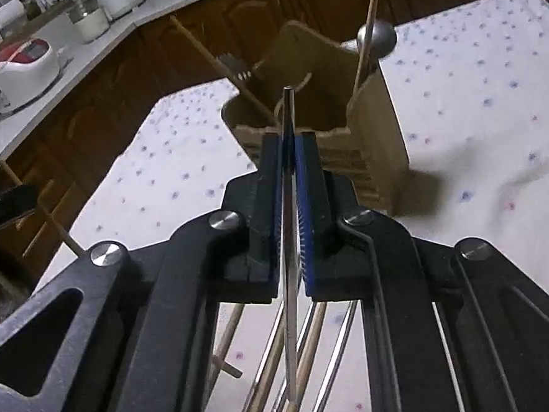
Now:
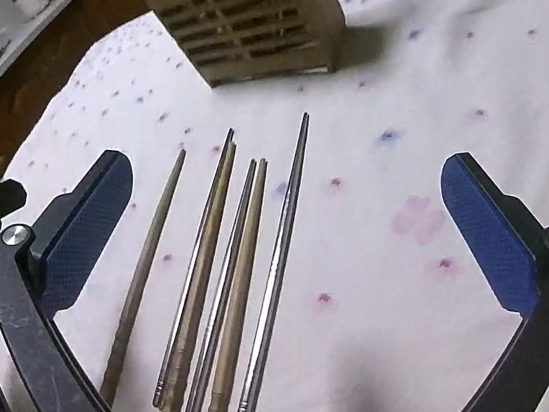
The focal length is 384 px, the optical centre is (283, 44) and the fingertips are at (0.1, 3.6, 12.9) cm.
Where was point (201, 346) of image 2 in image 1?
out of view
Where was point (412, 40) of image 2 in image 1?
[463, 202]
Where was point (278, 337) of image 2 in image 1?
out of view
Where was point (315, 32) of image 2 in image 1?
[382, 190]
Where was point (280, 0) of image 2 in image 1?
[356, 163]
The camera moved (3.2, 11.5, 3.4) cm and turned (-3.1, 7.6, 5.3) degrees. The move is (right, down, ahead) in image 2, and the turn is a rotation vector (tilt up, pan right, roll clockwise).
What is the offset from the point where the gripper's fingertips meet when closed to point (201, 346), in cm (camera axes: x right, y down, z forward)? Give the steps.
Same point in image 1: out of view, so can't triangulate
Depth by eye ~ 15.6 cm
Right of the camera ~ -4.4 cm
Down from the camera ~ 16.3 cm
From the fingertips = (right, down, depth) - fingertips = (-4.4, 16.3, 15.6) - (0.1, 3.6, 12.9) = (-4.5, 12.7, 2.7) cm
If I closed now, would that point be between the fingertips? no
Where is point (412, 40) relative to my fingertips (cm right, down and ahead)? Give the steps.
Same point in image 1: (463, 202)
Lens distortion: too large to triangulate
Depth by eye ~ 29.5 cm
Right of the camera ~ 10.3 cm
Down from the camera ~ -0.3 cm
From the fingertips = (right, down, depth) - fingertips = (10.3, -0.3, 29.5) - (0.1, 3.6, 12.9) = (10.2, -3.9, 16.6) cm
If I closed now, would that point be between the fingertips? no
